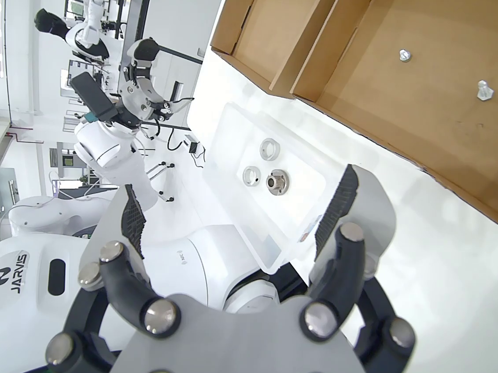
the flanged hub width: 47 mm
the flanged hub camera depth: 431 mm
